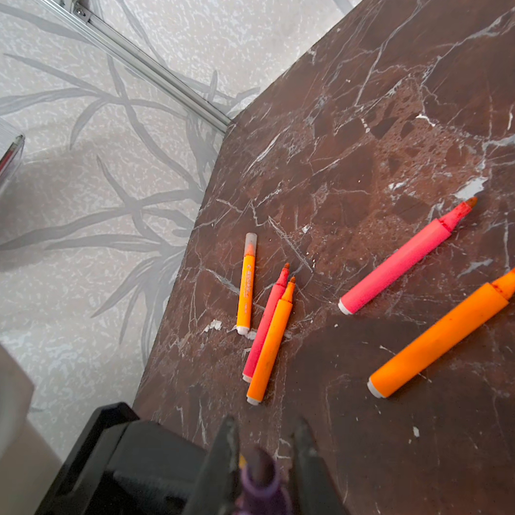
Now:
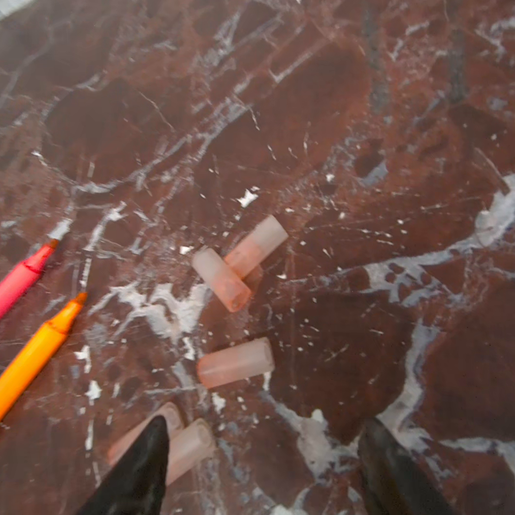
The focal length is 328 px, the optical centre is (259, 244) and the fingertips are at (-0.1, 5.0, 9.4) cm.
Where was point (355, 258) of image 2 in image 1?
out of view
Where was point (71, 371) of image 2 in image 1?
out of view
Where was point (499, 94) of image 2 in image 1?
out of view
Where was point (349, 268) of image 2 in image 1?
out of view
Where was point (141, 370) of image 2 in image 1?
out of view
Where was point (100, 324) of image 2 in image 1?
out of view
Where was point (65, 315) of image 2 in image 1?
[512, 280]
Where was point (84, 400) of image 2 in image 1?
out of view
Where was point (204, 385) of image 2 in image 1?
out of view
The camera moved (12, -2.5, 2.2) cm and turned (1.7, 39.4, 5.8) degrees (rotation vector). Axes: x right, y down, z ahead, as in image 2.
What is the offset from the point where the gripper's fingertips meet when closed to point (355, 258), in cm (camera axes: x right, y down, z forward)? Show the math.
Match in image 1: out of view, so can't triangulate
Depth ~ 17.0 cm
Right of the camera = (x - centre x) * depth / focal length = (355 - 259) * 17.0 / 328 = 5.0 cm
Down from the camera = (y - centre y) * depth / focal length = (258 - 244) * 17.0 / 328 = 0.7 cm
Offset = (right, down, depth) - fingertips = (5.0, 0.7, 17.0) - (-0.1, 5.0, 9.4) = (5.1, -4.3, 7.6) cm
Would the fingertips close on that exact spot? no
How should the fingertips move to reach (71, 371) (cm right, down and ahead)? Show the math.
Match in image 1: out of view, so can't triangulate
Depth ~ 20.6 cm
Right of the camera ~ -11.9 cm
Down from the camera ~ 7.5 cm
Offset = (right, down, depth) - fingertips = (-11.9, 7.5, 20.6) - (-0.1, 5.0, 9.4) = (-11.8, 2.5, 11.2) cm
Would the fingertips close on that exact spot? no
